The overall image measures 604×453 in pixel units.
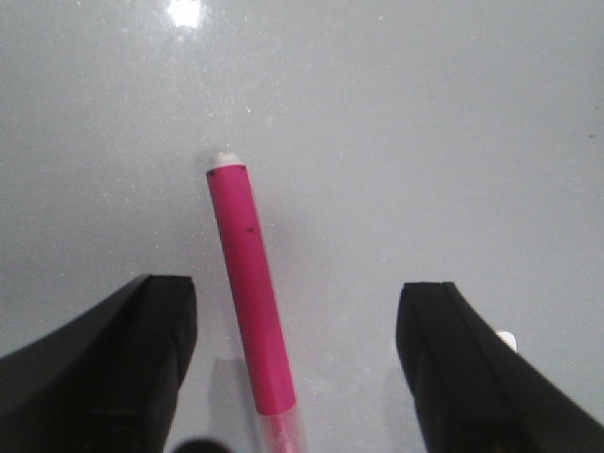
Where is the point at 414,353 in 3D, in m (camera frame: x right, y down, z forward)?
(0.023, 0.030, 0.096)

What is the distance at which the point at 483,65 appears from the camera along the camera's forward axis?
0.198 metres

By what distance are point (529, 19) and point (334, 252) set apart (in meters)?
0.132

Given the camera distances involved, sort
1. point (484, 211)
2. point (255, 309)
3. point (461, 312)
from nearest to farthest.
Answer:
point (461, 312) → point (255, 309) → point (484, 211)

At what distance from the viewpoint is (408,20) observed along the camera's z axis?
0.647ft

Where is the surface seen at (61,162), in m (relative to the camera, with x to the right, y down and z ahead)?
(-0.093, -0.017, 0.180)

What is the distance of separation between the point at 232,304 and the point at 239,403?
3.7 cm

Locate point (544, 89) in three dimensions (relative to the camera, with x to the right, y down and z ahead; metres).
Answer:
(0.103, -0.050, 0.199)

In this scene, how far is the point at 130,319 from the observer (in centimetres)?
9.4

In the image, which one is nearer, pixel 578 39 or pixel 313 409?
pixel 313 409

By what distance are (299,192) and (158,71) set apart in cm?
7.5

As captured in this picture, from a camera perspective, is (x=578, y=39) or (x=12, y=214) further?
(x=578, y=39)

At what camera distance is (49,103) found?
182 mm

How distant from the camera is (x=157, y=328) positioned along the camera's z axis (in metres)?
0.092

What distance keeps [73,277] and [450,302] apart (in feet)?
0.464

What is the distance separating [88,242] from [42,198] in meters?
0.024

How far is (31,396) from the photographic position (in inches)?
2.54

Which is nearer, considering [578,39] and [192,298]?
[192,298]

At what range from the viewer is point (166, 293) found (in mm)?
103

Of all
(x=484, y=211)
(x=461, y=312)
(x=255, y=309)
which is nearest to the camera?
(x=461, y=312)

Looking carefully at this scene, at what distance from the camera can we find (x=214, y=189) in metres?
0.170

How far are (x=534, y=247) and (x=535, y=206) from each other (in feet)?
0.057

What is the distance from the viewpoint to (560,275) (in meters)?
0.193
